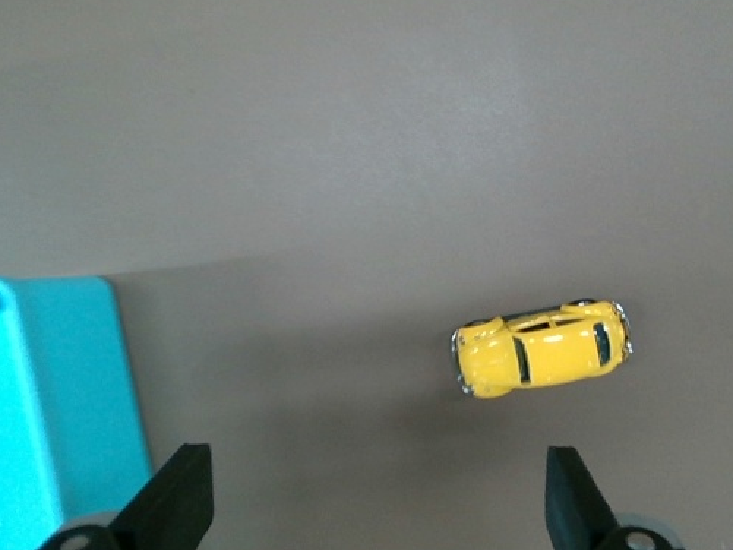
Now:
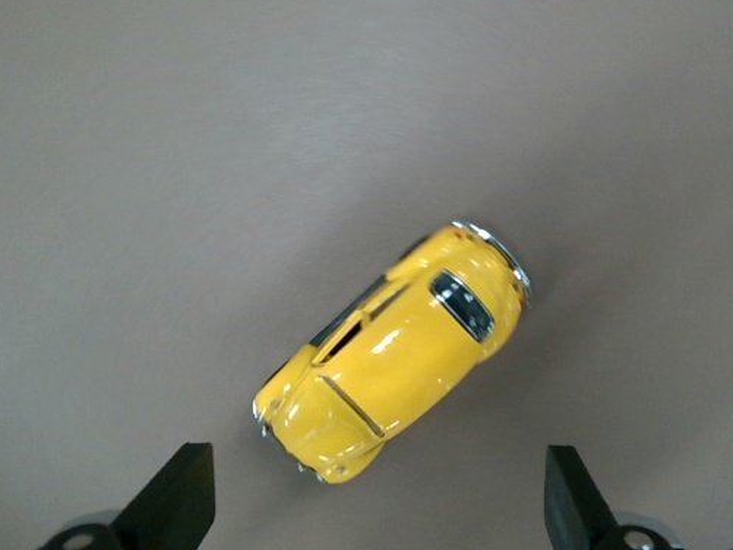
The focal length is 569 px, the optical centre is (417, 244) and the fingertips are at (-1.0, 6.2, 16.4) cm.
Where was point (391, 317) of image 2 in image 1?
[565, 329]
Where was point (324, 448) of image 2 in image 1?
[490, 374]
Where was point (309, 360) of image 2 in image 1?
[504, 326]
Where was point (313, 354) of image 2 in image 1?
[507, 324]
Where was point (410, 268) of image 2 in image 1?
[579, 311]
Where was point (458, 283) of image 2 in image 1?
[605, 331]
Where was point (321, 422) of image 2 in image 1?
[500, 358]
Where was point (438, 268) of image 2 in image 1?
[599, 319]
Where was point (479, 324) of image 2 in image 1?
[603, 356]
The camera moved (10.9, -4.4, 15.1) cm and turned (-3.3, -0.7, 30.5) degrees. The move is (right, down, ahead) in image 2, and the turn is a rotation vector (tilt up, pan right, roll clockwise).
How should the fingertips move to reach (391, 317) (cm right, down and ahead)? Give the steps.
Same point in image 1: (565, 329)
Lens distortion: small
Corrected for the turn = (565, 329) rotated by (3.3, 0.7, -30.5) degrees = (586, 209)
Disparity in x = 586 - 391 = 195 px
Pixels from centre = 586 - 417 = 169 px
Depth = (focal length · move right - pixels from centre · move ahead) / disparity = (569 · 10.9 - 169 · 15.1) / 195 = (6202.1 - 2551.9) / 195 = 3650.2 / 195 = 18.7 cm
Right of the camera = (x - centre x) · depth / focal length = (391 - 417) · 18.7 / 569 = -0.9 cm
Down from the camera = (y - centre y) · depth / focal length = (317 - 244) · 18.7 / 569 = 2.4 cm
Offset = (right, down, depth) - fingertips = (-0.9, 2.4, 18.7) - (-1.0, 6.2, 16.4) = (0.1, -3.8, 2.3) cm
If I closed now, would that point be between the fingertips? no
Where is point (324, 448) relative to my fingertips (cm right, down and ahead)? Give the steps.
Same point in image 1: (490, 374)
Lens distortion: small
Corrected for the turn = (490, 374) rotated by (3.3, 0.7, -30.5) degrees = (543, 285)
Disparity in x = 543 - 324 = 219 px
Pixels from centre = 543 - 417 = 126 px
Depth = (focal length · move right - pixels from centre · move ahead) / disparity = (569 · 10.9 - 126 · 15.1) / 219 = (6202.1 - 1902.6) / 219 = 4299.5 / 219 = 19.6 cm
Right of the camera = (x - centre x) · depth / focal length = (324 - 417) · 19.6 / 569 = -3.2 cm
Down from the camera = (y - centre y) · depth / focal length = (448 - 244) · 19.6 / 569 = 7.0 cm
Offset = (right, down, depth) - fingertips = (-3.2, 7.0, 19.6) - (-1.0, 6.2, 16.4) = (-2.2, 0.8, 3.2) cm
If I closed now, would that point be between the fingertips? no
